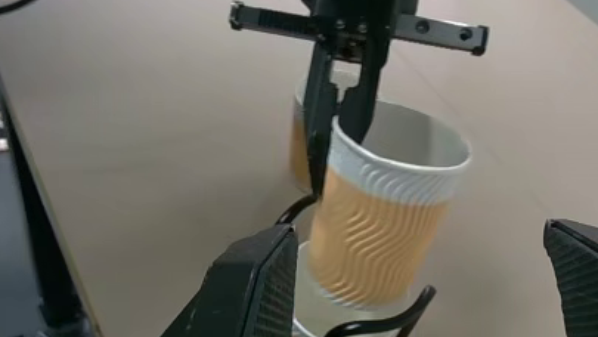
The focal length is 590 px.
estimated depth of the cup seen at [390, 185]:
261 mm
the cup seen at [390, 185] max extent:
107 mm
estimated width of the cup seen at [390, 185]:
60 mm
